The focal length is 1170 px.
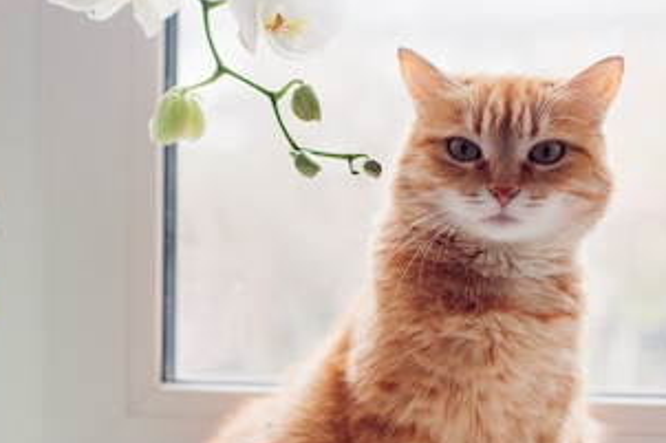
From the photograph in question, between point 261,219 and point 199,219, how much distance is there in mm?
66

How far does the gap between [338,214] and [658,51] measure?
0.36 metres

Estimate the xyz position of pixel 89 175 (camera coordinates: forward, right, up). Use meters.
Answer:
(1.20, -0.25, 0.05)

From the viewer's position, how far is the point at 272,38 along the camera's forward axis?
0.82 m

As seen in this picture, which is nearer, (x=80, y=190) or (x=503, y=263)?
(x=503, y=263)

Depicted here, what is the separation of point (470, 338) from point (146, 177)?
0.42 m

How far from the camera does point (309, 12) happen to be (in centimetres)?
82

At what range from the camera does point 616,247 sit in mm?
1189

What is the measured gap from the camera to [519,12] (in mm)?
1199

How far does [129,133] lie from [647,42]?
1.74ft

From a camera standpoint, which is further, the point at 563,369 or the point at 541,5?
the point at 541,5

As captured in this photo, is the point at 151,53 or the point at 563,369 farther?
the point at 151,53

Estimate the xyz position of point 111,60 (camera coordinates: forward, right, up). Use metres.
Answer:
(1.20, -0.23, 0.17)

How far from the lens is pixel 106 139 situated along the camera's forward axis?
1.20m

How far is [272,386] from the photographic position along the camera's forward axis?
3.94 ft

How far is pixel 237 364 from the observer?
1.24m

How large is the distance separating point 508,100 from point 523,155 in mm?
55

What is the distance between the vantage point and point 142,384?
120 centimetres

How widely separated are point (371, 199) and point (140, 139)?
0.81 ft

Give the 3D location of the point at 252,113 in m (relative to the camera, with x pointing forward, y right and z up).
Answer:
(1.24, -0.09, 0.11)

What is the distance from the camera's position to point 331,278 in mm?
1240
